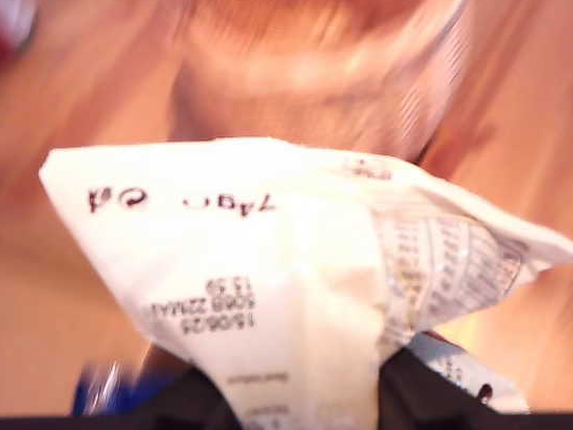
Checking: how far is the white bag at (x=295, y=276) from my camera right now?

~7.7 cm.

Checking: how far is the spot at pixel (x=122, y=73) from my camera right now?

~43.3 cm.

Checking: how far is the spot at pixel (x=545, y=310) from my camera right now?

~29.0 cm.

Checking: how far is the spot at pixel (x=268, y=411) from my camera right now?

~7.9 cm.

